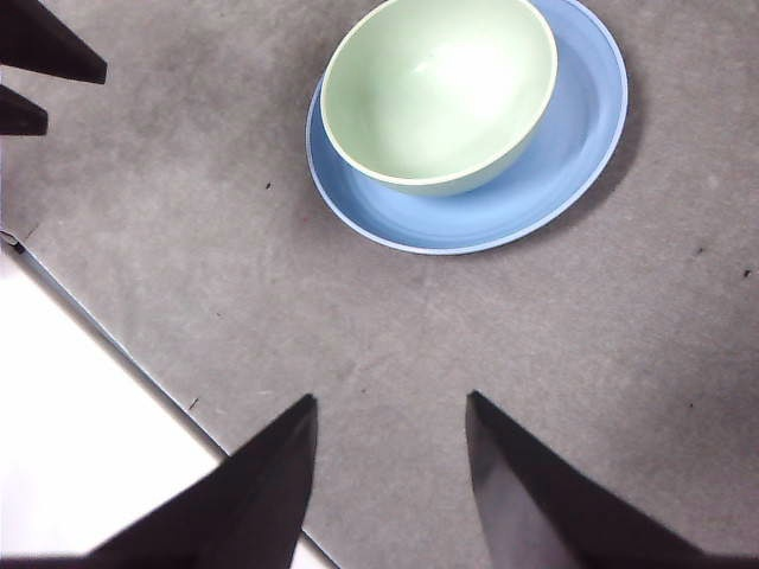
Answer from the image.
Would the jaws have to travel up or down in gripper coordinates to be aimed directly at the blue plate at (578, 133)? The gripper should go up.
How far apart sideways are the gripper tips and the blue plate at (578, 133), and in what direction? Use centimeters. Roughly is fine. 11 centimeters to the right, more or less.
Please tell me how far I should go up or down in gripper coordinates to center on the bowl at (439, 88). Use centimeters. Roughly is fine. It's 6 centimeters up in the gripper's frame.
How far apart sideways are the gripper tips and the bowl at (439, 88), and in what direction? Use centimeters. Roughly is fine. 3 centimeters to the right, more or less.
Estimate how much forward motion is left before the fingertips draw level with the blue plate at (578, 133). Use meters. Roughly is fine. 0.23 meters or so.
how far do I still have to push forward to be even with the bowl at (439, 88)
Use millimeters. Estimated 279 millimeters.
